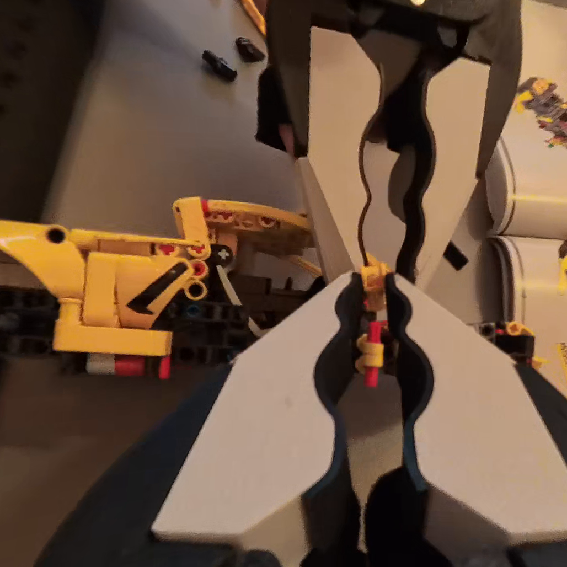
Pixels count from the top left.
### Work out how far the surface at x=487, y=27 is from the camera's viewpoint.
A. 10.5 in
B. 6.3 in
B

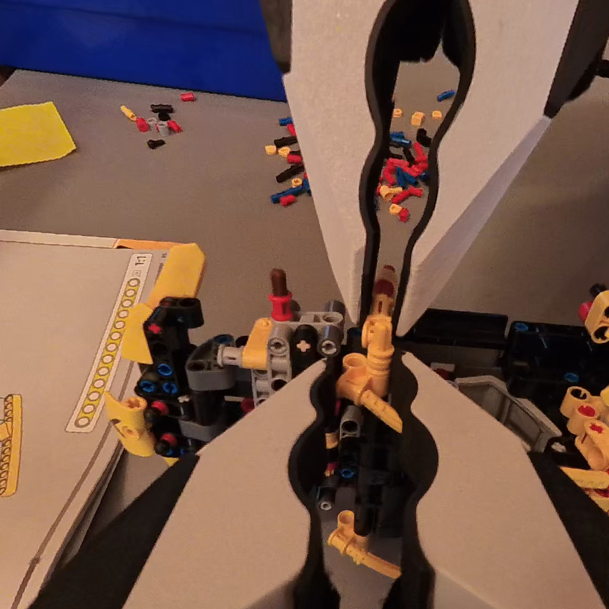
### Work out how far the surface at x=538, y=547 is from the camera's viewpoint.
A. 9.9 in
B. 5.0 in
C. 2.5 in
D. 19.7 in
C

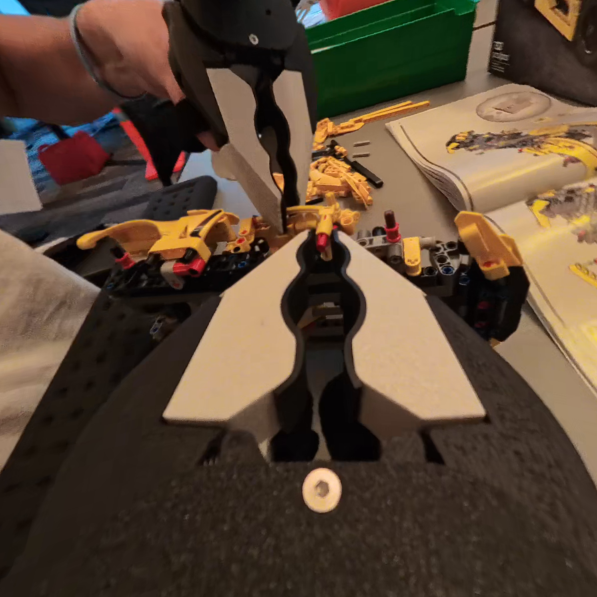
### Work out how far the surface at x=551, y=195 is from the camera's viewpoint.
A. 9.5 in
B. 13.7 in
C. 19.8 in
A

